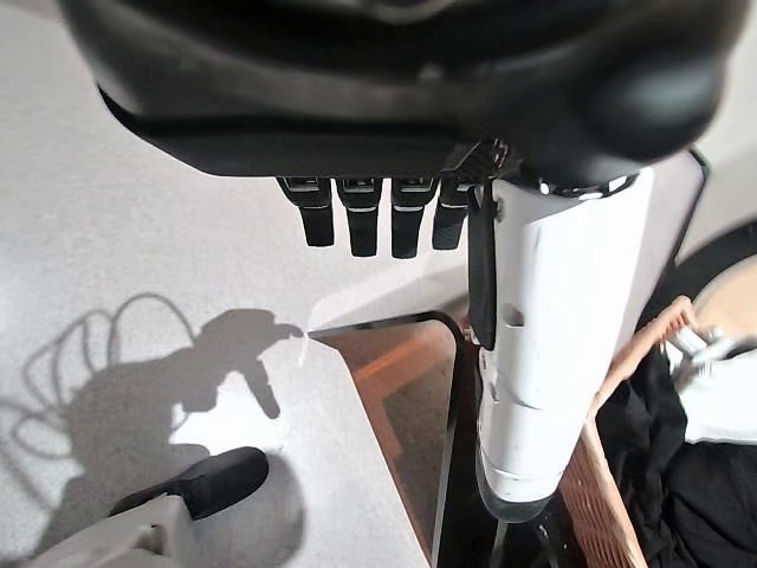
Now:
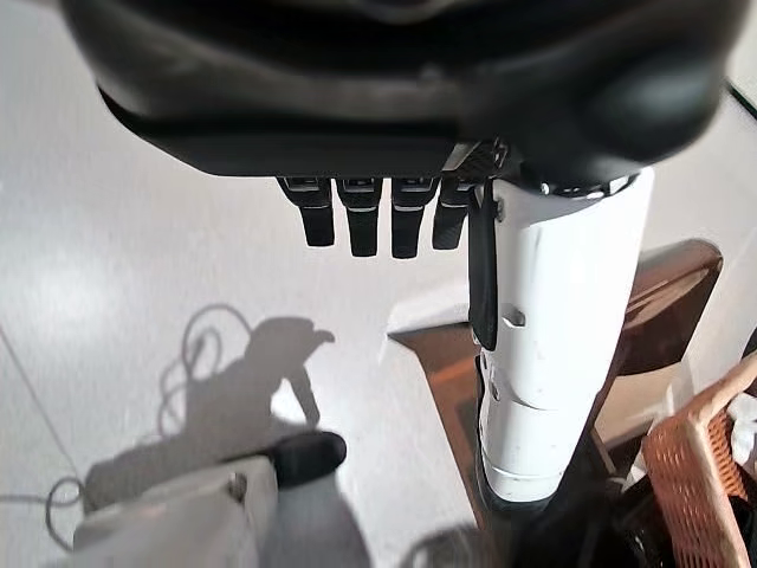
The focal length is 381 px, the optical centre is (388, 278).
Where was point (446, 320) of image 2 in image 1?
[371, 315]
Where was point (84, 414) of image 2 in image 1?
out of view
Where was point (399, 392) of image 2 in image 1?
[322, 393]
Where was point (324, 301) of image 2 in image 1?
[234, 303]
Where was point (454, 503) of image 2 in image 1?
[384, 498]
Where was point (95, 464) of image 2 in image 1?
out of view
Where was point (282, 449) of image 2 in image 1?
[191, 478]
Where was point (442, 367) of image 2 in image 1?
[367, 362]
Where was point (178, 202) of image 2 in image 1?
[41, 198]
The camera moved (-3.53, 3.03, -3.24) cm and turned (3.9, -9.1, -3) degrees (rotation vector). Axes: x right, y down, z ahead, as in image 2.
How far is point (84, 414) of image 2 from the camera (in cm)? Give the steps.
Match in image 1: out of view, so can't triangulate
Depth ≈ 48.9 cm
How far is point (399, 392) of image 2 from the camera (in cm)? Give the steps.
Match in image 1: (322, 393)
Lens distortion: small
Corrected for the turn = (322, 393) rotated by (-3.9, 9.1, 3) degrees = (376, 418)
Shift in y = 418 − 392 = 26 px
Pixels from centre = 418 − 278 = 140 px
Depth = (focal length × move down − pixels from centre × move ahead) ÷ shift = (381 × 3.03 − 140 × (-3.24)) ÷ 26 = (1154.43 − (-453.6)) ÷ 26 = 1608.03 ÷ 26 = 61.8 cm
